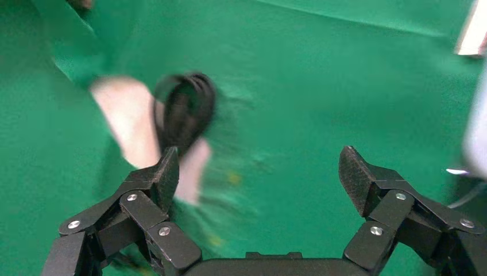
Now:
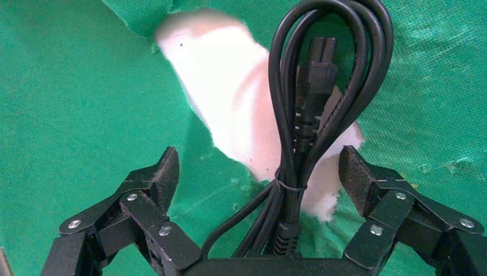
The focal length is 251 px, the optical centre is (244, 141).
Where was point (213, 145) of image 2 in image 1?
hidden
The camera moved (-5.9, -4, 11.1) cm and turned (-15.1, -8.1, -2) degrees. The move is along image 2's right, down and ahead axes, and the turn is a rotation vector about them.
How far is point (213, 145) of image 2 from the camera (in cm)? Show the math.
In image 1: hidden, so can't triangulate
Depth by eye ≈ 17.4 cm
